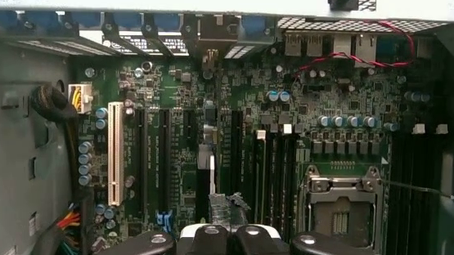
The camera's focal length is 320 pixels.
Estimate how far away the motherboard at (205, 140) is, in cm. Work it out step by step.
Actual span ≈ 27.3 cm
Endpoints: (79, 137), (390, 146)
Span in the image = √((390 - 79)² + (146 - 137)²) = 311 px
Distance = focal length · actual span / span in the image = 320 · 27.3 / 311 = 28.1 cm
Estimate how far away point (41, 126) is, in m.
0.228
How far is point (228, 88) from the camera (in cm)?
27.8
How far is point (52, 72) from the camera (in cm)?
24.2
